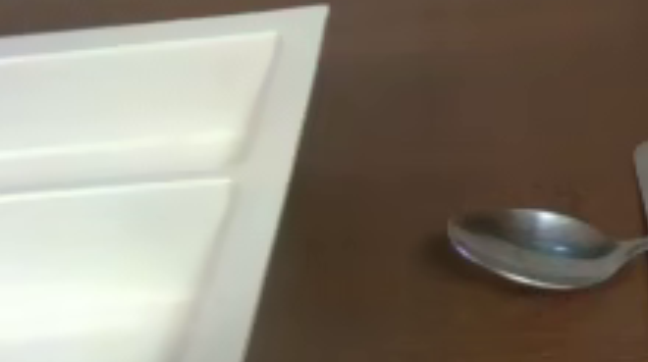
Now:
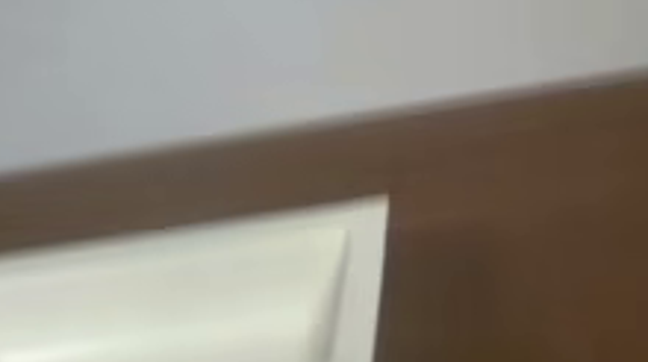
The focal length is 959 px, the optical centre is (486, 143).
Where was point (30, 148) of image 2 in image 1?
out of view
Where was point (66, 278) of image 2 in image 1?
out of view
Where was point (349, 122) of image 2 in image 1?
out of view
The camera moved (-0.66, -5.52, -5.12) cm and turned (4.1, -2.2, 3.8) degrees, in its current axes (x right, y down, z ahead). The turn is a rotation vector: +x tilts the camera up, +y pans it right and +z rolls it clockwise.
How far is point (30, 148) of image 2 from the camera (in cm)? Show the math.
Same point in image 1: out of view, so can't triangulate
Depth by eye ~ 68.0 cm
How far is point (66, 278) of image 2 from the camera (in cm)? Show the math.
Same point in image 1: out of view, so can't triangulate
Depth by eye ~ 47.8 cm
